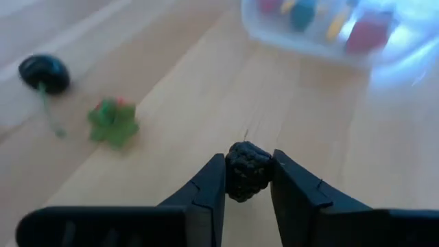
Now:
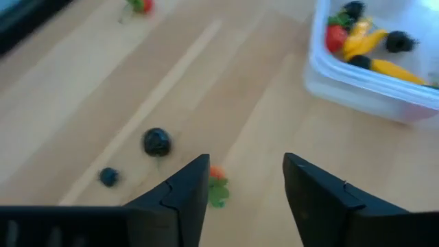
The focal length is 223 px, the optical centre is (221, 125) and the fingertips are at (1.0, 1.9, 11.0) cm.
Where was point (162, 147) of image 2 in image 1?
[51, 75]
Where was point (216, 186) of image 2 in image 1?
[118, 119]
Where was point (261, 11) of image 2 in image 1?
out of view
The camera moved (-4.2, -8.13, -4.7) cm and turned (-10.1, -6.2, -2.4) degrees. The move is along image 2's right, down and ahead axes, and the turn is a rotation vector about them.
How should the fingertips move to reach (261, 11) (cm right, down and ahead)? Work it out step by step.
Same point in image 1: out of view, so can't triangulate
Estimated depth ≈ 26.3 cm
Right of the camera ≈ 4.8 cm
Down from the camera ≈ -13.7 cm
From the fingertips = (right, down, depth) - fingertips = (4.8, -13.7, 26.3) - (1.0, 1.9, 11.0) = (3.8, -15.6, 15.3) cm
Is that point where the fingertips would close? no
